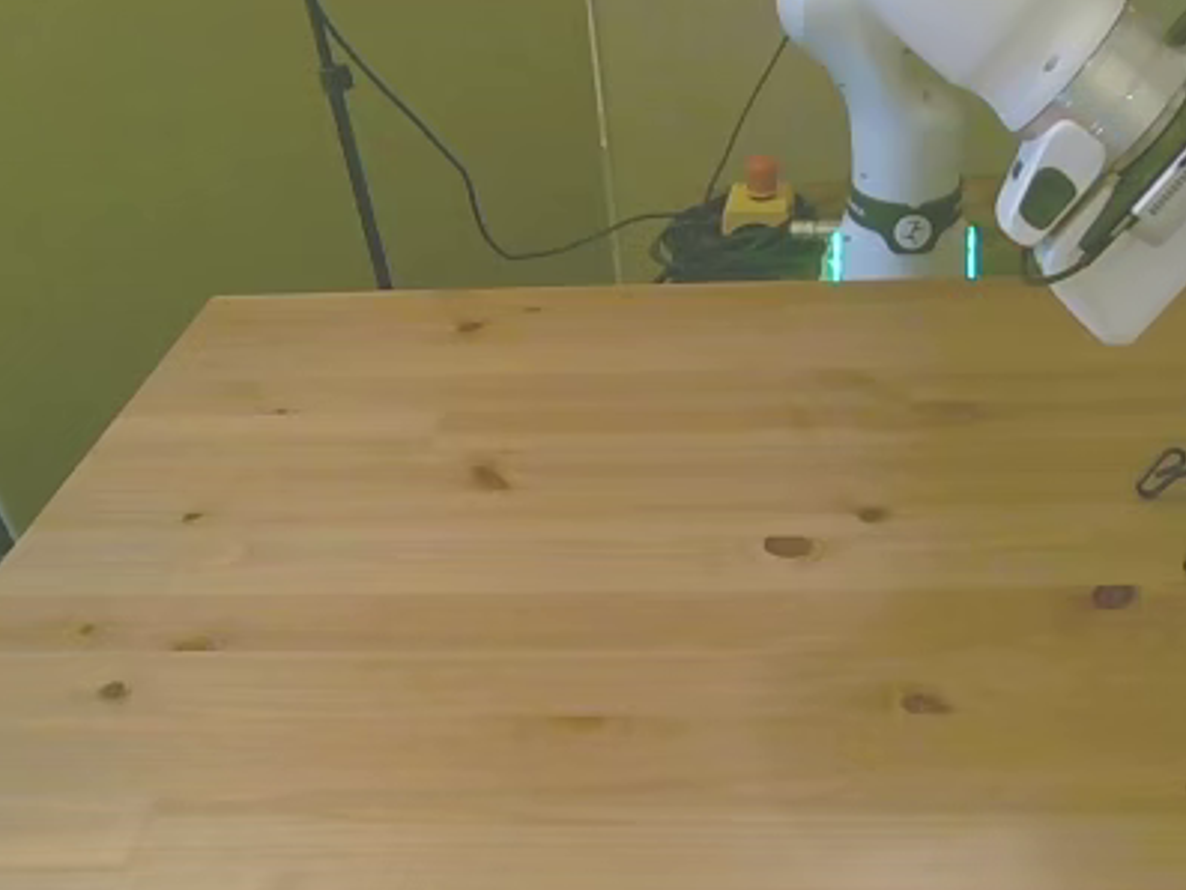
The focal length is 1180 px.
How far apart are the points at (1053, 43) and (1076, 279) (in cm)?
12.8
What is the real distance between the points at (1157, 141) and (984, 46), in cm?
10.2
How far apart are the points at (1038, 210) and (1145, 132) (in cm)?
6.4
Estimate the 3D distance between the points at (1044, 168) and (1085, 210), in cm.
3.3
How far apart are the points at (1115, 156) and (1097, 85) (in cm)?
3.8
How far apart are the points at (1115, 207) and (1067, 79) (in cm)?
8.0
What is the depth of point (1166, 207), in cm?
62.1
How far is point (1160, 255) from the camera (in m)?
0.63
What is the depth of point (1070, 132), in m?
0.59
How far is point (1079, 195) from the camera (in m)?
0.61
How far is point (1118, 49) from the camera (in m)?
0.58
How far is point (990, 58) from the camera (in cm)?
59.0
